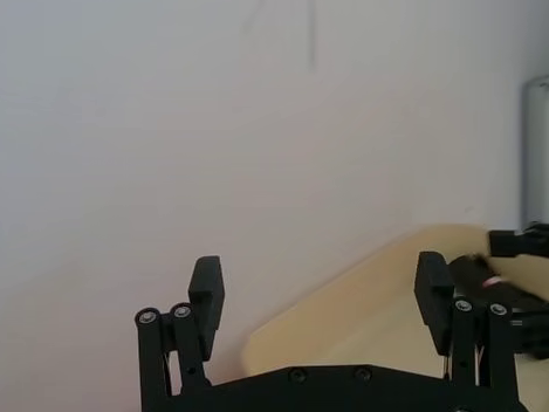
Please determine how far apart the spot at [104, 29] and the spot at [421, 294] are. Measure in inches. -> The actual distance between the spot at [104, 29] and the spot at [421, 294] is close to 11 inches.
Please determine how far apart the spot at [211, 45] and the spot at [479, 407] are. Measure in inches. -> The actual distance between the spot at [211, 45] and the spot at [479, 407] is close to 13 inches.
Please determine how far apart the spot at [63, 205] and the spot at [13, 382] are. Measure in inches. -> The actual distance between the spot at [63, 205] and the spot at [13, 382] is close to 5 inches.
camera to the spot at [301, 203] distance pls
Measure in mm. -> The estimated depth of the spot at [301, 203] from the camera is 476 millimetres.
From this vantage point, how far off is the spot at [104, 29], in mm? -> The z-distance from the camera to the spot at [104, 29] is 312 millimetres.
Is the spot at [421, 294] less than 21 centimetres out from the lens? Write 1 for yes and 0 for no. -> 1
